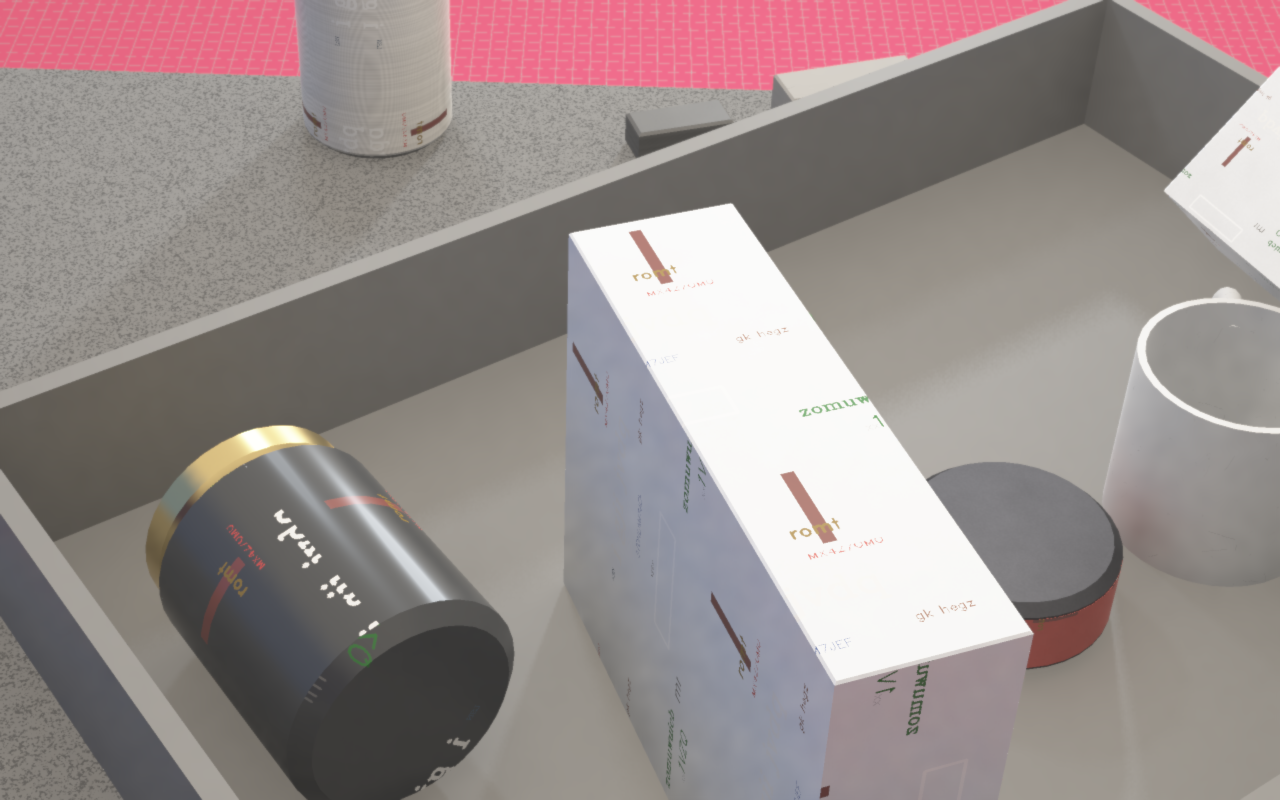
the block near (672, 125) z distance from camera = 105cm
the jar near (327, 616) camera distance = 68cm
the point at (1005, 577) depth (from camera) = 78cm
